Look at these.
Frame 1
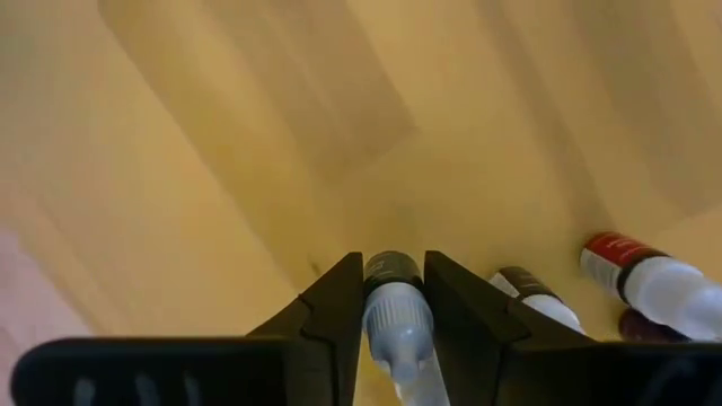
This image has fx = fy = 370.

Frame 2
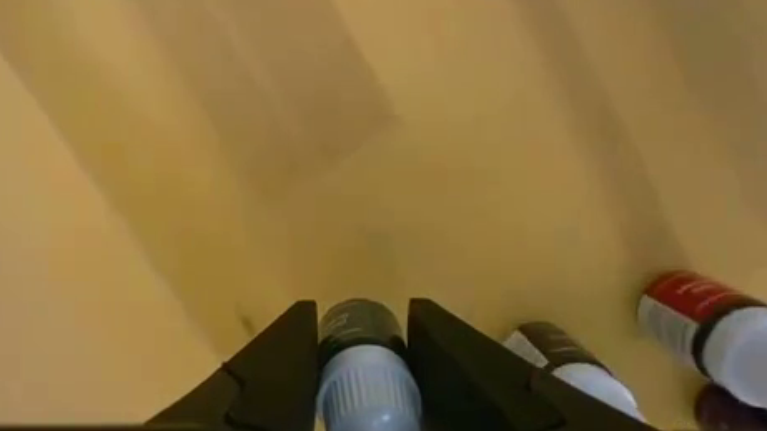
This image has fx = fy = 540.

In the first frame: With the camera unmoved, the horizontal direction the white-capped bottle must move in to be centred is left.
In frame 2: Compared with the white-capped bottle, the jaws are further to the left in the image.
